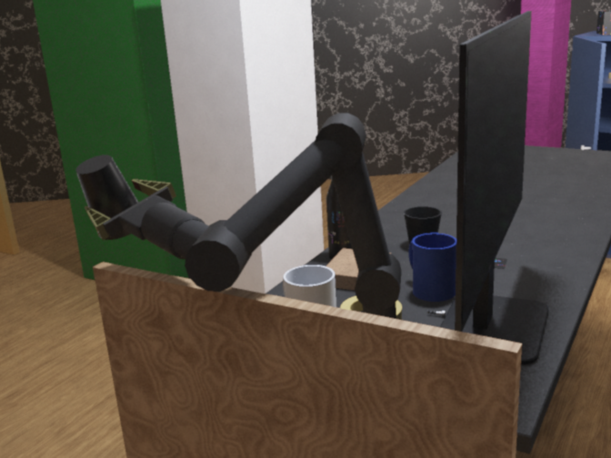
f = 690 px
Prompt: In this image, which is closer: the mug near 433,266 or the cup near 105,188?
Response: the cup

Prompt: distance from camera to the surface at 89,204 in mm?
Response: 1059 millimeters

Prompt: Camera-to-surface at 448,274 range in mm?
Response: 1294 millimeters

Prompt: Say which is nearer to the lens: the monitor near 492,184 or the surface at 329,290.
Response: the monitor near 492,184

